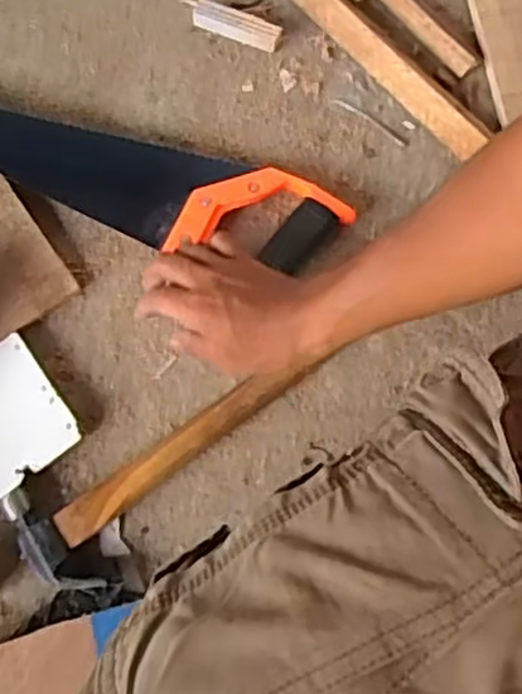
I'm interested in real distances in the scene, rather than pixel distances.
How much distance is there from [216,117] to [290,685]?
20.14 inches

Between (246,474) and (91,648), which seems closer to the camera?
(91,648)

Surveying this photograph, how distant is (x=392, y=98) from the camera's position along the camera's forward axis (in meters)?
0.719

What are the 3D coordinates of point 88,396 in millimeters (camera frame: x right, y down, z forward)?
(-142, 38, 650)

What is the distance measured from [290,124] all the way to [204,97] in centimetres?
8.3

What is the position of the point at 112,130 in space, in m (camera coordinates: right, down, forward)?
(-0.135, -0.198, 0.690)

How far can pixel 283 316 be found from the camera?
54.5cm

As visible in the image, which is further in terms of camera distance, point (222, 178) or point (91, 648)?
point (222, 178)

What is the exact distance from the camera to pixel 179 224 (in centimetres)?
65.9

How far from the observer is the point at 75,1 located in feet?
2.321

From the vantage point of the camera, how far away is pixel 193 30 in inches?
28.02

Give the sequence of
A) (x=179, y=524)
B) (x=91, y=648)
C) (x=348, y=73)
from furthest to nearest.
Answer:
(x=348, y=73) > (x=179, y=524) > (x=91, y=648)

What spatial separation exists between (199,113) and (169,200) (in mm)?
98

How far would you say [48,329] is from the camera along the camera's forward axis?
654 mm

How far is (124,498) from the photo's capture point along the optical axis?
2.020ft

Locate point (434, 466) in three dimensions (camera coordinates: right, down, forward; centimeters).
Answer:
(7.2, 4.8, 35.3)

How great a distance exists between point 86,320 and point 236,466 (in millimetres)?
171

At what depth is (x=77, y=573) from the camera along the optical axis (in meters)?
0.611

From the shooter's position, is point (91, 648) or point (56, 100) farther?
point (56, 100)

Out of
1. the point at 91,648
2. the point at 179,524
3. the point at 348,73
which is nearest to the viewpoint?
the point at 91,648

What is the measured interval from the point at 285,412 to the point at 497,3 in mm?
435

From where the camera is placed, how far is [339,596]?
331 millimetres

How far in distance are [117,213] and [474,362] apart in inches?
14.75
